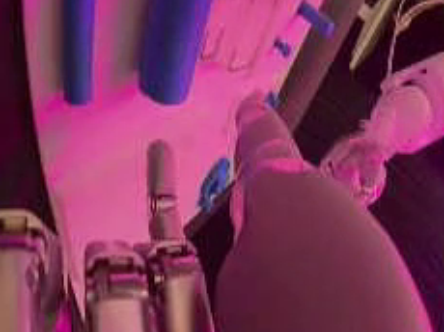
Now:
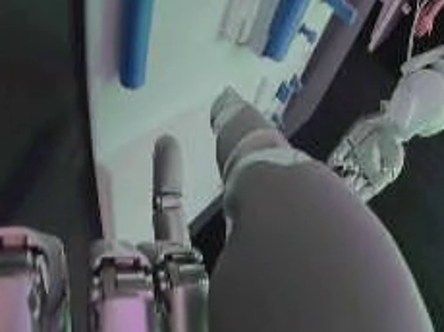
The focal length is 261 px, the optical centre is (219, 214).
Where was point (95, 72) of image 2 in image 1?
[38, 89]
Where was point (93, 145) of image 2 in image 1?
[43, 167]
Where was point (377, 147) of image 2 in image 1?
[358, 167]
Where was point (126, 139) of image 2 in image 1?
[81, 161]
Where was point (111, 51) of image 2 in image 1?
[55, 65]
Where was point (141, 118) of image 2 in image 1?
[97, 138]
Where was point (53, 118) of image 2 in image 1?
out of view
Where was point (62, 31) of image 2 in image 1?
[1, 45]
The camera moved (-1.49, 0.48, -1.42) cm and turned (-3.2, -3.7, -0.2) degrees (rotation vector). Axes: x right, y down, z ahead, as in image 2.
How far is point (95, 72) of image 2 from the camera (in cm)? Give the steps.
Match in image 1: (38, 89)
Lens distortion: too large to triangulate
Estimated depth ≈ 11.7 cm
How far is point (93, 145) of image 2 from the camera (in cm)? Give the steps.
Match in image 1: (43, 167)
Lens distortion: too large to triangulate
Estimated depth ≈ 14.8 cm
